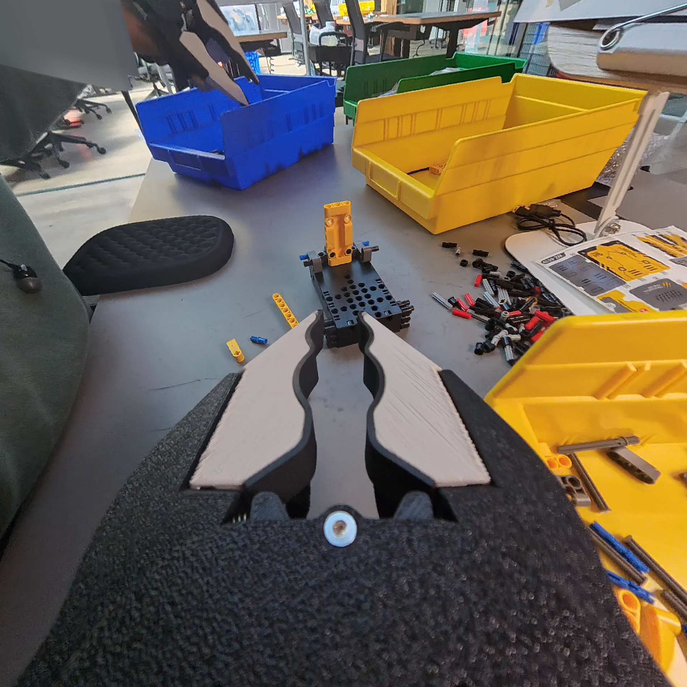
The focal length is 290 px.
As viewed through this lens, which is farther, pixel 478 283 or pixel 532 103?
pixel 532 103

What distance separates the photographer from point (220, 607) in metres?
0.04

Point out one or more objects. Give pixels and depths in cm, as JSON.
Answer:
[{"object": "grey table", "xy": [156, 356], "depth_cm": 25.0}]

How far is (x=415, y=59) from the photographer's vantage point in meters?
0.64

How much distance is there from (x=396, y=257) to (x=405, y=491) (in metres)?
0.29

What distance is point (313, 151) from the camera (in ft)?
1.85

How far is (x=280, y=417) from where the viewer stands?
7.9cm

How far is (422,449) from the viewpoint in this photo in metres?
0.07

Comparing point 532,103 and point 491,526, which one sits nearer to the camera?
point 491,526

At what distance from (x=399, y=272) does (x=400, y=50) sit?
14.539 ft

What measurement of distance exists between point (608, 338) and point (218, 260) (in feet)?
1.11

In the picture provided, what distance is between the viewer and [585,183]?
0.40m

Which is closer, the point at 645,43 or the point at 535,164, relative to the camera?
the point at 645,43

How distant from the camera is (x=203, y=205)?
17.41 inches

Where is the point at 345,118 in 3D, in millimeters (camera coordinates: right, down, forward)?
(4, -568, 729)

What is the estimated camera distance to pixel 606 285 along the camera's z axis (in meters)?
0.26

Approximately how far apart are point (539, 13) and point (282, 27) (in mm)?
6848

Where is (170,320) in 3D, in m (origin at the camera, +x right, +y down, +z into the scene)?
(-0.167, -0.022, 0.278)
